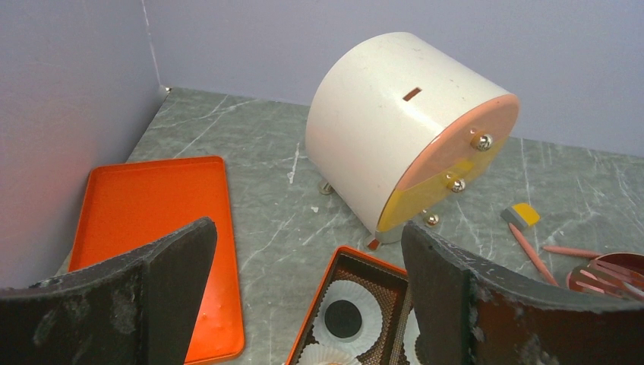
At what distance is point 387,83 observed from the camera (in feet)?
1.205

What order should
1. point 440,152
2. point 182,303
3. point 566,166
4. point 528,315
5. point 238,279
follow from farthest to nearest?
point 566,166 → point 238,279 → point 440,152 → point 182,303 → point 528,315

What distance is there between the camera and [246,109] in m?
0.674

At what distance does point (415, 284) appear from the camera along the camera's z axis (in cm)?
12.7

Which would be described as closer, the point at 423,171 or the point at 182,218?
the point at 423,171

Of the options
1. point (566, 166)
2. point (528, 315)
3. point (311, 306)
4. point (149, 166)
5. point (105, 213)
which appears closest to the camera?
point (528, 315)

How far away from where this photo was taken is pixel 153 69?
2.168 feet

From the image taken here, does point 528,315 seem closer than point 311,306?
Yes

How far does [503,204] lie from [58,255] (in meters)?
0.713

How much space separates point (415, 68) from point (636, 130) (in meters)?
0.671

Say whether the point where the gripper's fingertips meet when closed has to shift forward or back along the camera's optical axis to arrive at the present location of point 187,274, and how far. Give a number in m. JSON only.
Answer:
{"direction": "back", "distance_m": 0.032}

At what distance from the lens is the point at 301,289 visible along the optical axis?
1.460 ft

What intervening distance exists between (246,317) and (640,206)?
0.778m

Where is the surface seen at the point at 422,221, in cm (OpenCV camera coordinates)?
(14.9, 5.4, 48.0)

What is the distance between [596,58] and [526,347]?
2.507ft

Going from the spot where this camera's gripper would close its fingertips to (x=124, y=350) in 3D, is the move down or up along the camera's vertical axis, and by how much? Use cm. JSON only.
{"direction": "down", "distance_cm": 2.4}

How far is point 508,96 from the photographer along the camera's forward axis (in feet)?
1.173

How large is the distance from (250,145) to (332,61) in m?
0.230

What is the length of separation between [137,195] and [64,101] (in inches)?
6.20

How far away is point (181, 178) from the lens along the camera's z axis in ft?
1.757

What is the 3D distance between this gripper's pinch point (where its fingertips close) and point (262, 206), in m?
0.385

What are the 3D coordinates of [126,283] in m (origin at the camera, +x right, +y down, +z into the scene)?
(-0.048, 0.025, 0.081)

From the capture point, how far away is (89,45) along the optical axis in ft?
1.521

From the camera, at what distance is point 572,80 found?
63.4 cm

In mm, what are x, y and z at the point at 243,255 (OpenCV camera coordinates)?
(-110, 101, 464)

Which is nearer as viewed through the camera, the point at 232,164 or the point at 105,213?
the point at 105,213

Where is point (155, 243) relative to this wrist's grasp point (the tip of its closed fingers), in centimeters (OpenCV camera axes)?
(-4.9, 0.2, -4.1)
